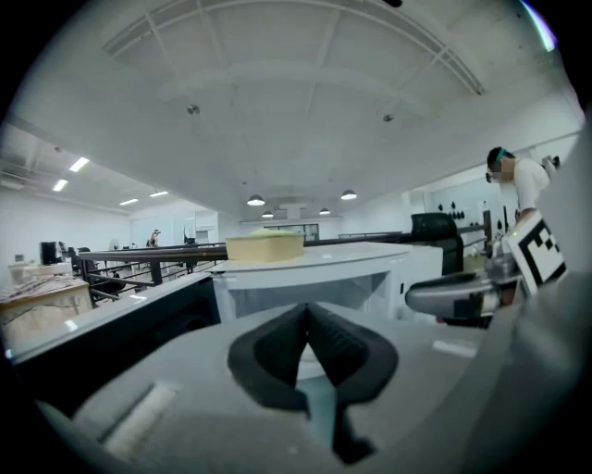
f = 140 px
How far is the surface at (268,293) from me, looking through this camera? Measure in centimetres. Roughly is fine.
I'd say 45 centimeters.
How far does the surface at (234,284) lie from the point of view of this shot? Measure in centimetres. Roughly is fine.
It's 19 centimeters away.
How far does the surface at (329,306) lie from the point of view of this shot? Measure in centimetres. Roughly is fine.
10 centimeters or so.
